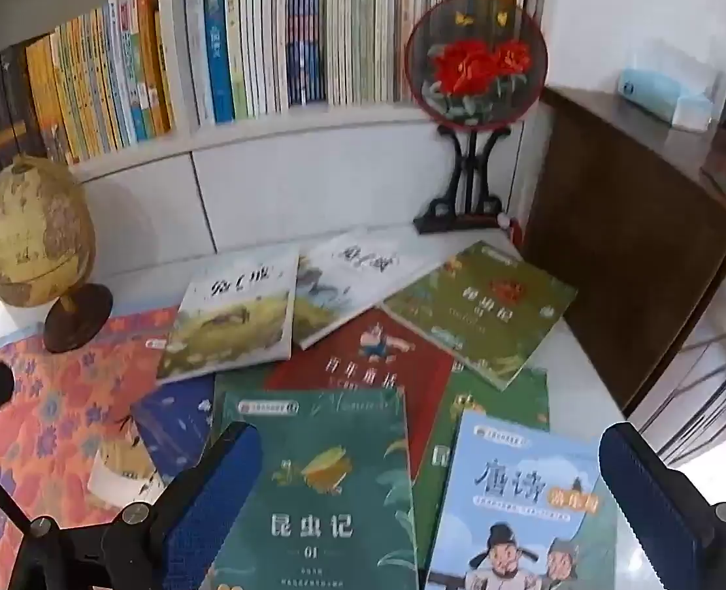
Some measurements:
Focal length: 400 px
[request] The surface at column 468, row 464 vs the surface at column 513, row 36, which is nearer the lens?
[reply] surface at column 468, row 464
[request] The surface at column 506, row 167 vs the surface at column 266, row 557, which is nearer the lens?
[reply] surface at column 266, row 557
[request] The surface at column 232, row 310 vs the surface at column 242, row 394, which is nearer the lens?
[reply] surface at column 242, row 394
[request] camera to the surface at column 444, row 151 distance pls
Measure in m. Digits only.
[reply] 0.546
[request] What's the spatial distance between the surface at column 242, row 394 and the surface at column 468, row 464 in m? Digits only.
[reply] 0.207
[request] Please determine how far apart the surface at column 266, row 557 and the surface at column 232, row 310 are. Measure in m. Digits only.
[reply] 0.279
